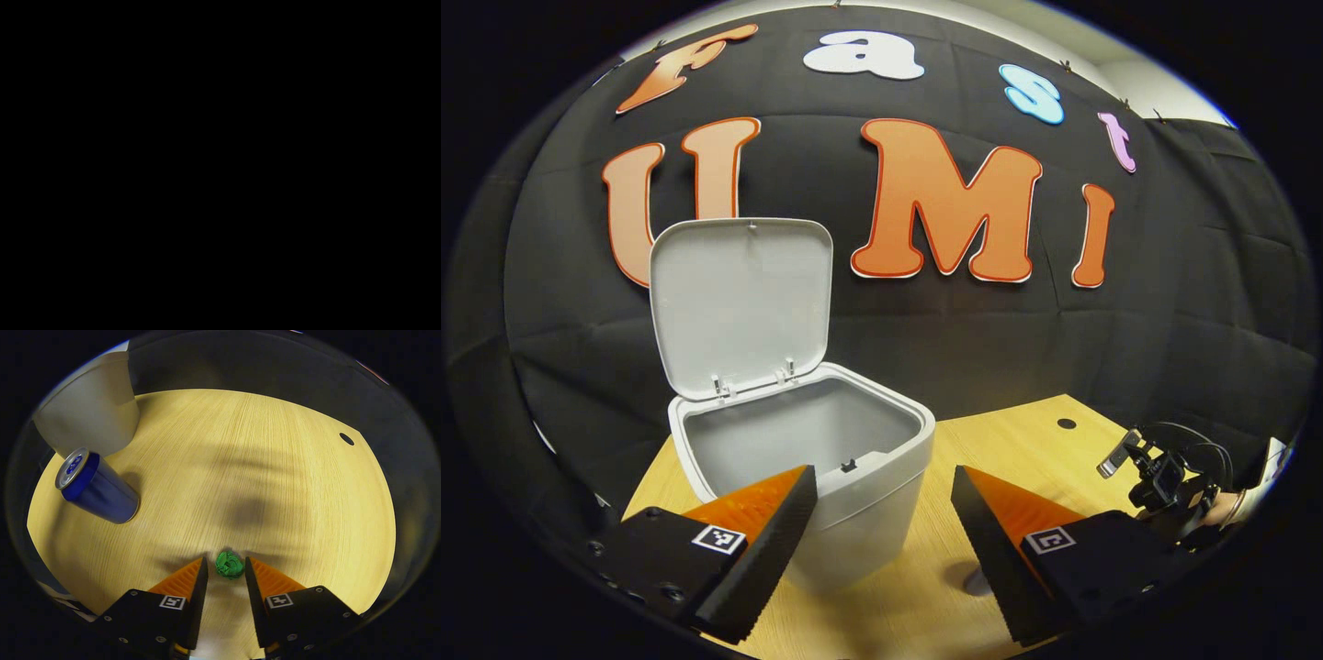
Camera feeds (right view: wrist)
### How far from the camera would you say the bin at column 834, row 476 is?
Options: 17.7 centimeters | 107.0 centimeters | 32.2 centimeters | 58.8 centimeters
17.7 centimeters

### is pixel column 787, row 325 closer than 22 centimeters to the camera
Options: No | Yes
No

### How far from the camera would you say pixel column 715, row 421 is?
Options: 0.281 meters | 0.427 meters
0.281 meters

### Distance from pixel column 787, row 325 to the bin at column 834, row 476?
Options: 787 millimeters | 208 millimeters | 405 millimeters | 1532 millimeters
208 millimeters

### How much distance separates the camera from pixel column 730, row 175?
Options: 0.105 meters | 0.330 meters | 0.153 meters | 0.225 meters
0.330 meters

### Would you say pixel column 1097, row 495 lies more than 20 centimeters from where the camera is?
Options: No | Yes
Yes

